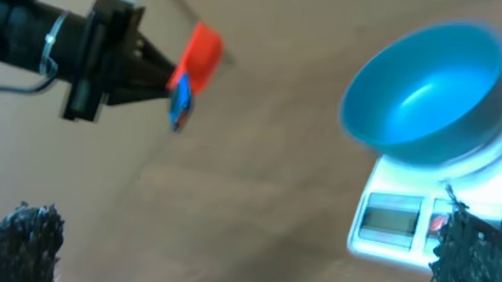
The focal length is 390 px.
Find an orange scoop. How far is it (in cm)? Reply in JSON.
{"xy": [201, 56], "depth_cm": 31.6}
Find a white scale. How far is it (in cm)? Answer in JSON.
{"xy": [404, 209], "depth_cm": 38.4}
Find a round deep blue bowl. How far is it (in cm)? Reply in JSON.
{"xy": [425, 98], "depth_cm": 45.0}
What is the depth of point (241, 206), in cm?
60.6
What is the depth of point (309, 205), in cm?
51.0
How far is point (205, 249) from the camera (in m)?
0.58
